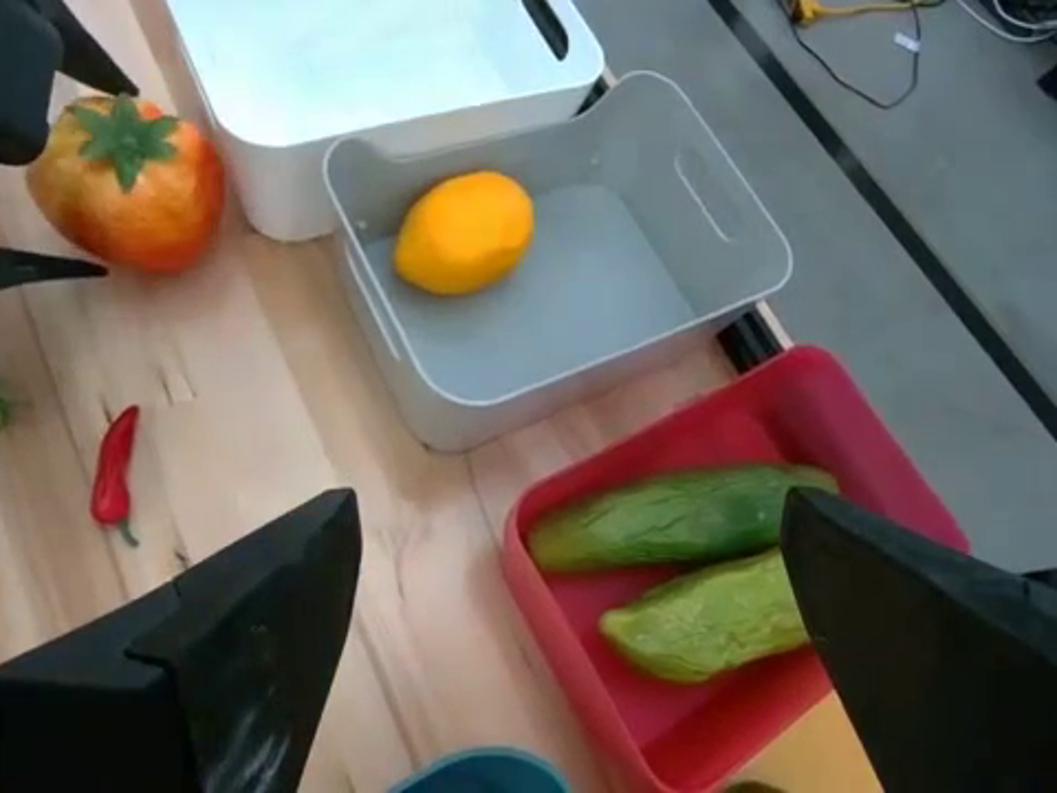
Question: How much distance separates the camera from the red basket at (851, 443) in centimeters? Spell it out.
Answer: thirty-four centimetres

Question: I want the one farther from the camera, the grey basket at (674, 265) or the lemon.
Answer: the grey basket

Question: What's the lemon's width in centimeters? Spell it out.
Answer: seven centimetres

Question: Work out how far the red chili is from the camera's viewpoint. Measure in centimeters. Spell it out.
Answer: thirty centimetres

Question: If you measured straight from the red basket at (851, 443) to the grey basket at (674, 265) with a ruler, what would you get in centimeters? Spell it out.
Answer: fourteen centimetres

